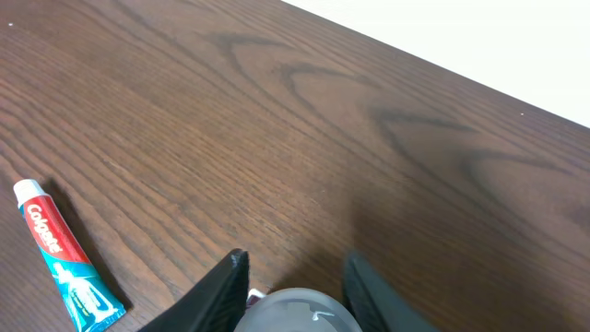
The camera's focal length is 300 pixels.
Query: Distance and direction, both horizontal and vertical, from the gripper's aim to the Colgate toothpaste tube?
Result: Left by 144 mm, then down by 115 mm
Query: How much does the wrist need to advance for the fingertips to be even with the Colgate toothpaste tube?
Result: 80 mm
